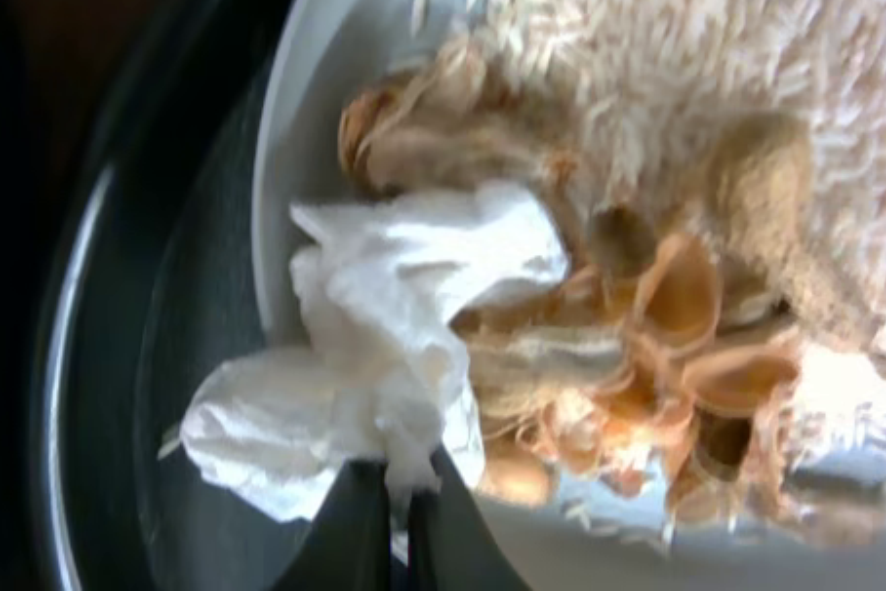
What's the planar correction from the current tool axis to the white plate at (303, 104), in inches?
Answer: 0.6 left, 1.8 up
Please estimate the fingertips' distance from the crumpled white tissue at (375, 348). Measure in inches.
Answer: 0.7
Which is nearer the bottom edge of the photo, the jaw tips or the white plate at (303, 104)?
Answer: the jaw tips
